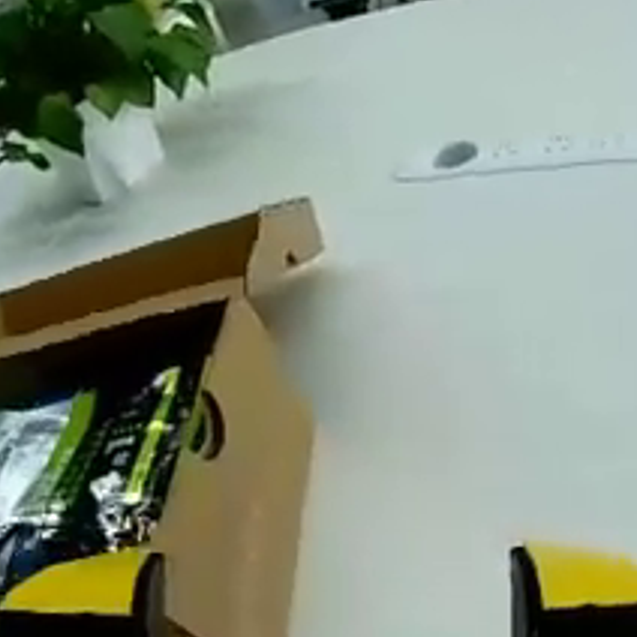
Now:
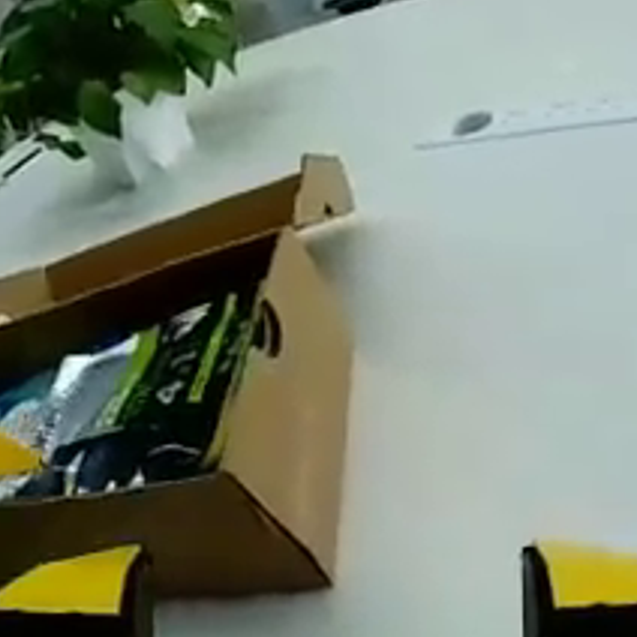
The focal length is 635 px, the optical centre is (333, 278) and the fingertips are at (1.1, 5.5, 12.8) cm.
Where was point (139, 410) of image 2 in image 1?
[72, 500]
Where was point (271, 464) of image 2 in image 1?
[208, 585]
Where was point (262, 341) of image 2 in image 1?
[202, 438]
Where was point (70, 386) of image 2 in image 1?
[6, 451]
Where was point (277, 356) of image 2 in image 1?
[218, 455]
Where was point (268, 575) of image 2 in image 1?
out of view
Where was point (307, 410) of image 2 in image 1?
[254, 506]
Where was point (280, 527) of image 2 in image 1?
out of view
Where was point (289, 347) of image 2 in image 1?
[232, 441]
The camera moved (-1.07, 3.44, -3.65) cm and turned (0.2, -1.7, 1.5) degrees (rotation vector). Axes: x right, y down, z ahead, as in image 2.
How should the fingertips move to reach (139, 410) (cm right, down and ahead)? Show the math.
Match in image 1: (72, 500)
Lens distortion: too large to triangulate
Depth ≈ 27.5 cm
Right of the camera ≈ -8.8 cm
Down from the camera ≈ 6.0 cm
Offset = (right, down, depth) - fingertips = (-8.8, 6.0, 27.5) - (1.1, 5.5, 12.8) = (-9.9, 0.5, 14.7) cm
If I closed now, would that point be between the fingertips? no
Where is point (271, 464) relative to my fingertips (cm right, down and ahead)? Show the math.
Match in image 1: (208, 585)
Lens distortion: too large to triangulate
Depth ≈ 22.9 cm
Right of the camera ≈ -2.3 cm
Down from the camera ≈ 7.0 cm
Offset = (right, down, depth) - fingertips = (-2.3, 7.0, 22.9) - (1.1, 5.5, 12.8) = (-3.4, 1.5, 10.1) cm
If I closed now, would that point be between the fingertips? no
